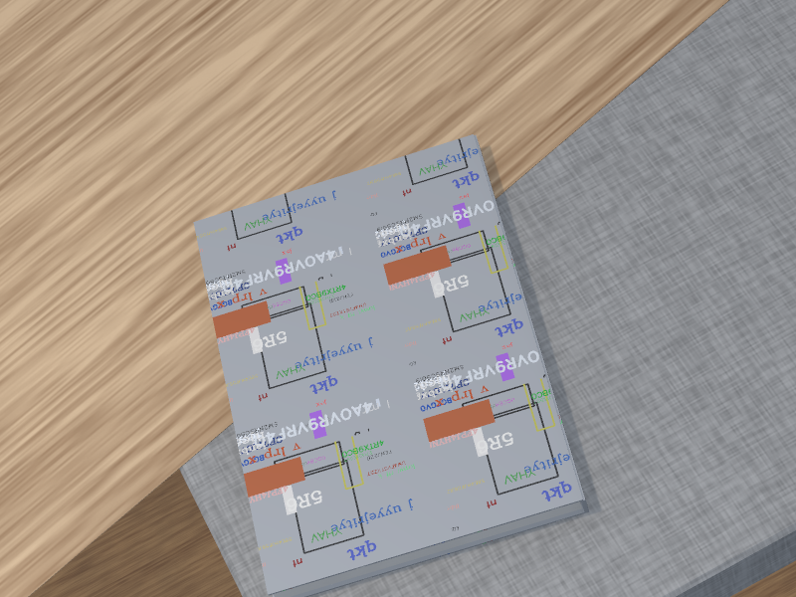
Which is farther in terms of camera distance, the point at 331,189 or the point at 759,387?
the point at 331,189

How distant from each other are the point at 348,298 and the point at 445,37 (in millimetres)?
162

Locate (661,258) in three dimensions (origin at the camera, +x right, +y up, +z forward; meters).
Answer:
(0.119, 0.018, 1.030)

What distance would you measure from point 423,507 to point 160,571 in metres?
1.009

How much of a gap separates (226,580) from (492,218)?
943mm

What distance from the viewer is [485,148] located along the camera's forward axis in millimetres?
1086

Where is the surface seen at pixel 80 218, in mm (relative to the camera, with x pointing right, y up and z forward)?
(-156, 39, 1118)

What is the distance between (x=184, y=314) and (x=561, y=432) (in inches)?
7.90

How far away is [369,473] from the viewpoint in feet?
3.243

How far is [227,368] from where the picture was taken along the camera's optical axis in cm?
103.5

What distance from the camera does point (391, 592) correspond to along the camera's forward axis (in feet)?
3.178

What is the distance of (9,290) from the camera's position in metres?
1.104

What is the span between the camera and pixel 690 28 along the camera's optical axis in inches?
43.20

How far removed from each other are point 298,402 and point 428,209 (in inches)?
4.46

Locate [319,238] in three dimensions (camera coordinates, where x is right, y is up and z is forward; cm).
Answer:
(-3.6, 2.8, 106.4)

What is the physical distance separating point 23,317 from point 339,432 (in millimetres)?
185

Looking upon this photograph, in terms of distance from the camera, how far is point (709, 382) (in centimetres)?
98.9

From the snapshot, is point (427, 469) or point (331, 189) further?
point (331, 189)

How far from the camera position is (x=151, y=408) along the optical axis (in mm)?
1047

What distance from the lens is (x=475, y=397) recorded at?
39.26 inches
